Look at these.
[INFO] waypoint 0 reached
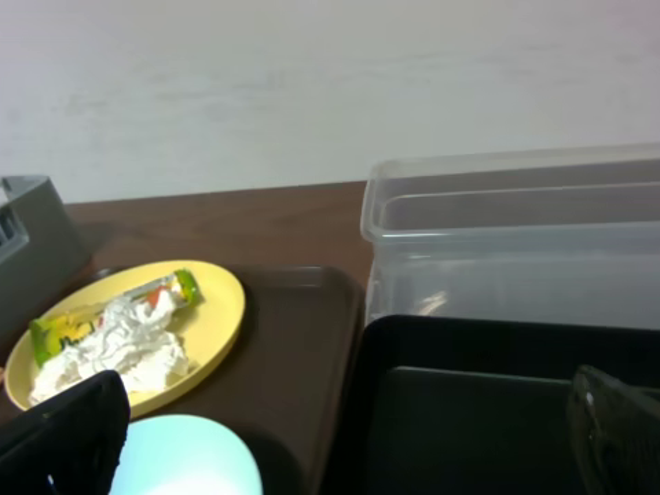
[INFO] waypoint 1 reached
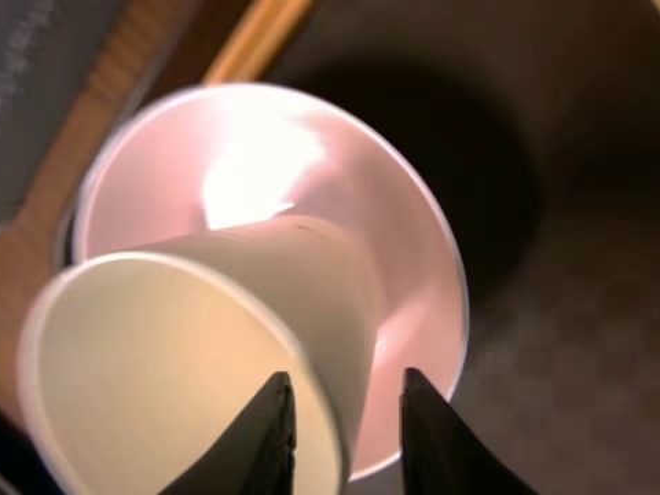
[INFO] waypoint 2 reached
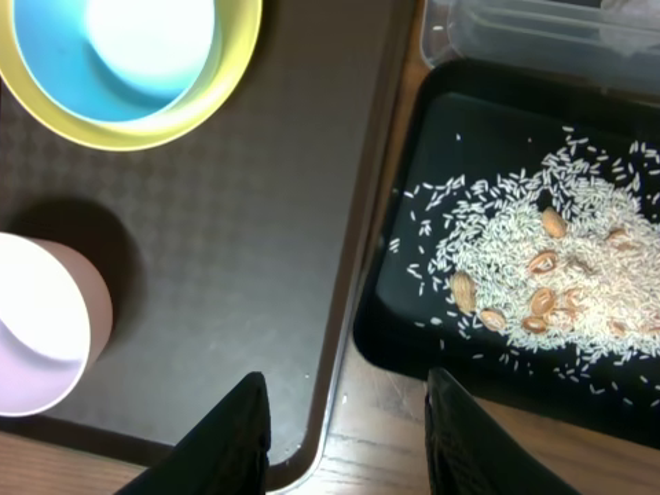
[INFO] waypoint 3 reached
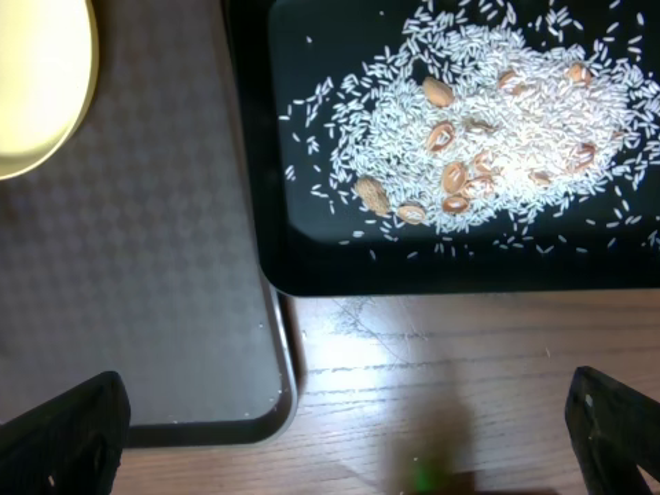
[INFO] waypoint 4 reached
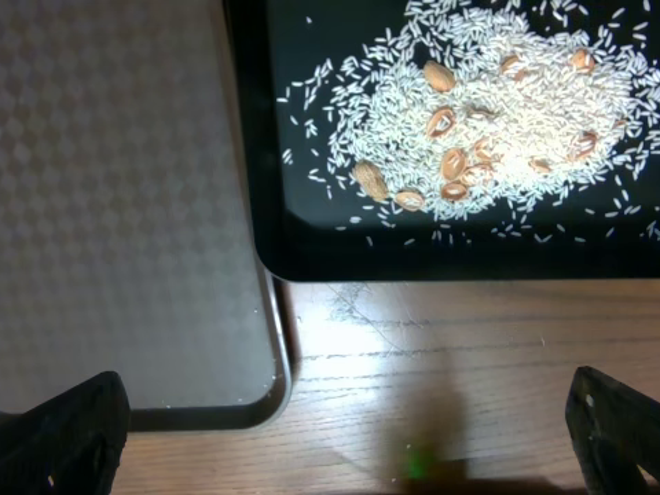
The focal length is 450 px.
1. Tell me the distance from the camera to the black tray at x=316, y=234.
Along the camera's viewing axis, the black tray at x=316, y=234 is 29.8cm out.
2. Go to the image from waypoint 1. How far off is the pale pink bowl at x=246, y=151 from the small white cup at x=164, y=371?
Straight-line distance, the small white cup at x=164, y=371 to the pale pink bowl at x=246, y=151: 7.3cm.
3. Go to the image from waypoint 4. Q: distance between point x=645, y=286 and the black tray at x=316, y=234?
The real-world distance between point x=645, y=286 and the black tray at x=316, y=234 is approximately 21.3cm.
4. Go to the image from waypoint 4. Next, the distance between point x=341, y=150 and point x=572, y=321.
The estimated distance from point x=572, y=321 to point x=341, y=150 is 18.9cm.
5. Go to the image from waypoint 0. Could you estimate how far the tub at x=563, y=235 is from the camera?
The camera depth at the tub at x=563, y=235 is 35.7cm.
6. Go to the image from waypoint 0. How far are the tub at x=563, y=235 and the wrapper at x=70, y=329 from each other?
A straight line from the tub at x=563, y=235 to the wrapper at x=70, y=329 would be 41.0cm long.
